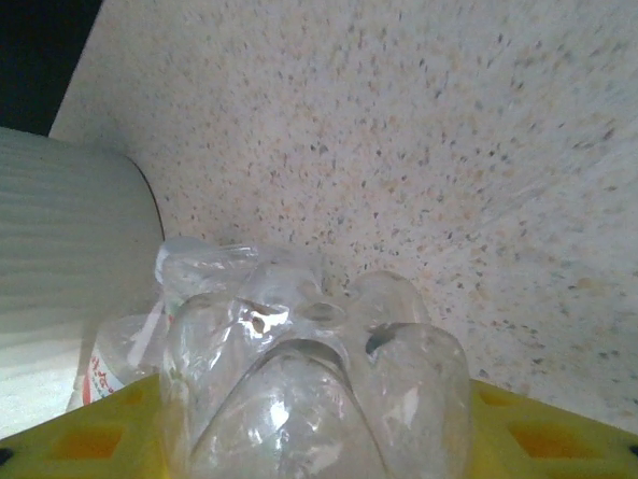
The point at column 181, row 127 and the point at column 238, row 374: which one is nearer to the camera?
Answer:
the point at column 238, row 374
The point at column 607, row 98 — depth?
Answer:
5.0 inches
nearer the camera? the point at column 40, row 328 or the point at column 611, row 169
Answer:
the point at column 611, row 169
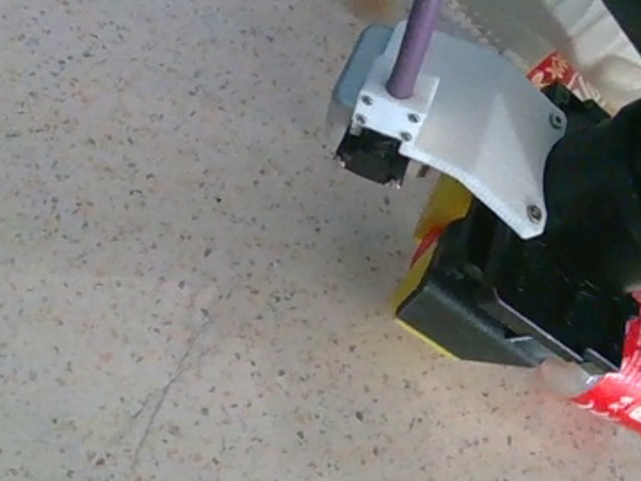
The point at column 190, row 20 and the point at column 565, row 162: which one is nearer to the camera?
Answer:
the point at column 565, row 162
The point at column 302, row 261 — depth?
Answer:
12.7 inches
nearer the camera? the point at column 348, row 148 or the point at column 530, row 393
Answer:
the point at column 348, row 148
